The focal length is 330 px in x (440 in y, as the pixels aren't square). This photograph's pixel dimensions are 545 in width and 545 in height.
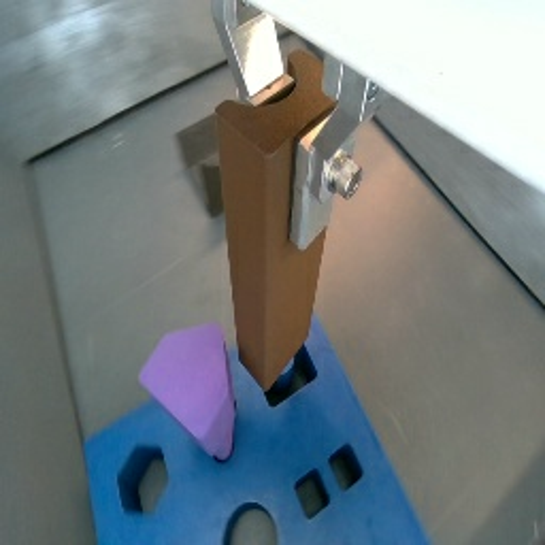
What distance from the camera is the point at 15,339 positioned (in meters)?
0.342

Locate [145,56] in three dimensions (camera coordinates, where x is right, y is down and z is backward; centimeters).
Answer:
(-19.7, -26.9, -54.1)

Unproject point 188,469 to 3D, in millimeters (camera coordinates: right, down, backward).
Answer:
(-66, 123, -280)

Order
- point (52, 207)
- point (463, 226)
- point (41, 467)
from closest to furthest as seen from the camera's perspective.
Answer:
point (41, 467) → point (463, 226) → point (52, 207)

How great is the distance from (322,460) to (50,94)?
54.6 centimetres

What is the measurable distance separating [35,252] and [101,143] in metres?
0.172

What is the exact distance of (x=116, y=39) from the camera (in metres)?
0.525

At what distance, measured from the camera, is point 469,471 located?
12.50 inches

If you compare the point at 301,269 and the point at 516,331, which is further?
the point at 516,331

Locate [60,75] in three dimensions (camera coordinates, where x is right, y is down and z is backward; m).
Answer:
(-0.315, -0.229, -0.506)

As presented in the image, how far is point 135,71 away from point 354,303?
444 millimetres

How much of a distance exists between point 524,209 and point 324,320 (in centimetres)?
26.3

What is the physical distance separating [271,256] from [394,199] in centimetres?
36.2

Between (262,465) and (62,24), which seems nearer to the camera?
(262,465)

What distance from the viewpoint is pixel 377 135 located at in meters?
0.513

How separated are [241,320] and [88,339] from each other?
0.269 meters

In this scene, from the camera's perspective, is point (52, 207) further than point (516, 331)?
Yes

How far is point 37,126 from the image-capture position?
19.82 inches

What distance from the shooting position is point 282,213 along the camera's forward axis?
0.139 metres

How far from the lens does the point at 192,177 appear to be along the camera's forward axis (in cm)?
47.9

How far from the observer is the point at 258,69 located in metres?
0.128

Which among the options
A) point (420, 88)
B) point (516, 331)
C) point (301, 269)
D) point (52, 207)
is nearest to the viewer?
point (420, 88)

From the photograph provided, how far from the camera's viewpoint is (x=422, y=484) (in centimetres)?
31.4
